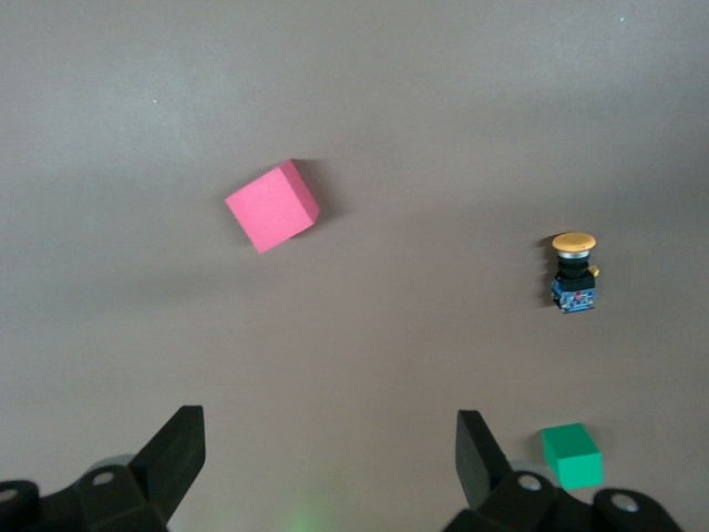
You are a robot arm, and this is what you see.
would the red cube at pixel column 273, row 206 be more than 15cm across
no

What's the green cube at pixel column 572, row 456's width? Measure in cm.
about 6.0cm

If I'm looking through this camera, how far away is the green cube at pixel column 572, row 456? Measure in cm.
about 48.6cm

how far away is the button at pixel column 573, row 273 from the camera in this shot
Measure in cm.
about 43.1cm

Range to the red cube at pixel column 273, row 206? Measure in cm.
about 38.3cm

